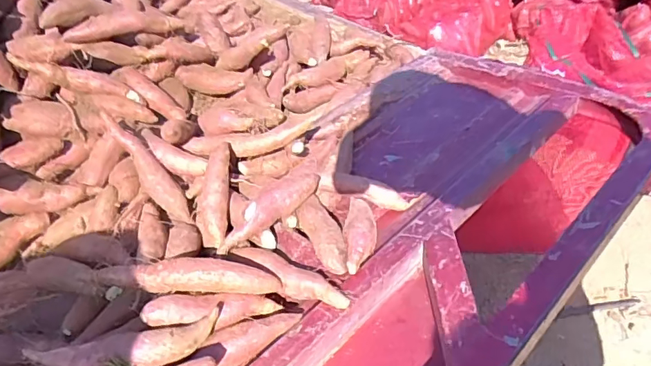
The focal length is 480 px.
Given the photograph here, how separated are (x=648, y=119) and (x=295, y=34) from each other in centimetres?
69.0

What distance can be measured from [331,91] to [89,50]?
17.87 inches

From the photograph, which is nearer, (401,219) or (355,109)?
(401,219)

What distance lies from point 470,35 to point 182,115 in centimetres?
230.0

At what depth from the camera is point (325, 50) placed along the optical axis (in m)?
1.014

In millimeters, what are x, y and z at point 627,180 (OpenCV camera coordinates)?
(408, -3, 651)

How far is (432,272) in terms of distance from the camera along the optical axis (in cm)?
55.8

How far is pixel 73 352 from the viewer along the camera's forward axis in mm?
444

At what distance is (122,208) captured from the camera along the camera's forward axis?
66.7 cm

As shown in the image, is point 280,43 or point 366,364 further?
point 280,43

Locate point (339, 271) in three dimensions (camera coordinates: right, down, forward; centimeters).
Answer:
(1.6, 10.2, 55.7)

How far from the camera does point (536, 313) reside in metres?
0.500

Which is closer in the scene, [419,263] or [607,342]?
[419,263]

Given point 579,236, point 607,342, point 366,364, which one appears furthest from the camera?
point 607,342

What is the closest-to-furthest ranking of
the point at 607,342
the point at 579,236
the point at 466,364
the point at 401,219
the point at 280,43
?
the point at 466,364 → the point at 579,236 → the point at 401,219 → the point at 280,43 → the point at 607,342

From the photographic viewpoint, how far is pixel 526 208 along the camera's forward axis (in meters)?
1.493

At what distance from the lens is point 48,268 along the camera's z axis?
22.28 inches

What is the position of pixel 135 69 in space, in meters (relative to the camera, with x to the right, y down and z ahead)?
(-0.352, -0.210, 0.890)

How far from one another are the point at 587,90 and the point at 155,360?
2.656 ft

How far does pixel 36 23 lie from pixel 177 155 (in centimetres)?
39.4

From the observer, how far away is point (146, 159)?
66.4 centimetres

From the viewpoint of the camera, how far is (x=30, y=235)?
69.2 cm

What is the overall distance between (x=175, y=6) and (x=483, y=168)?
96.8 centimetres
